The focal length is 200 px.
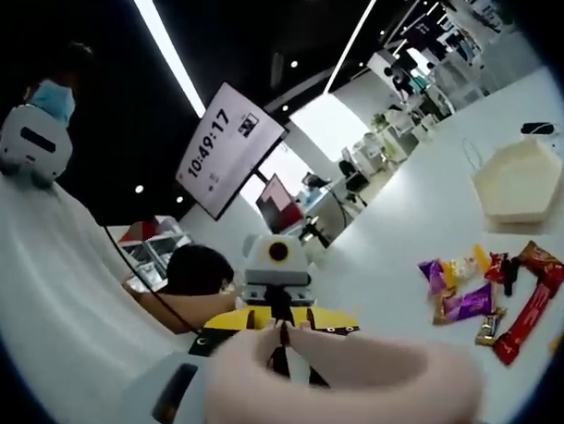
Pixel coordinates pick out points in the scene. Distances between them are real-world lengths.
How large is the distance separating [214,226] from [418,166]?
4.25m

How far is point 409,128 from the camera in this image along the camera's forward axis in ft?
8.62

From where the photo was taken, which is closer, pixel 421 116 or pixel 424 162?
pixel 424 162

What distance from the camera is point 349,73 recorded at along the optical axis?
448.5cm

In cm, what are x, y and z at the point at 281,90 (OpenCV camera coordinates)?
(-0.8, -272.5, 376.6)

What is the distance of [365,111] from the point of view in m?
4.48

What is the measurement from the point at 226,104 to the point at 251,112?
122 mm

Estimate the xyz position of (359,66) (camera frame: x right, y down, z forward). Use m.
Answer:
(2.343, -4.458, 4.379)

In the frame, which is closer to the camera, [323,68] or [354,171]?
[354,171]

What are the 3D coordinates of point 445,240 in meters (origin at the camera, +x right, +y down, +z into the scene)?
(0.285, 0.047, 0.250)

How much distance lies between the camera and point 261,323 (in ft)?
0.39

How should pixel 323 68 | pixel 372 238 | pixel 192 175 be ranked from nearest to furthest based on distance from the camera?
1. pixel 372 238
2. pixel 192 175
3. pixel 323 68

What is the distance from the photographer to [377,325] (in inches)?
9.30

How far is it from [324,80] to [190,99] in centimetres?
404.3

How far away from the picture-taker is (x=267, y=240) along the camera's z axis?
0.24m

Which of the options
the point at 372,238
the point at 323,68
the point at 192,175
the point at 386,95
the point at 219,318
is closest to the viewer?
the point at 219,318

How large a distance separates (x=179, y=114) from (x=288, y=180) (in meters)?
2.92

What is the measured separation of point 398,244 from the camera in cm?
36.6

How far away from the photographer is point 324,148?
4.64 metres

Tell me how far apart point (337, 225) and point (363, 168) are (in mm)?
2376

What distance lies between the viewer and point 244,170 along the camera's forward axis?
0.81 metres

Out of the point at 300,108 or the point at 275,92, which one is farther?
the point at 300,108

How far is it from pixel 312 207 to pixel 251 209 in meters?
2.31
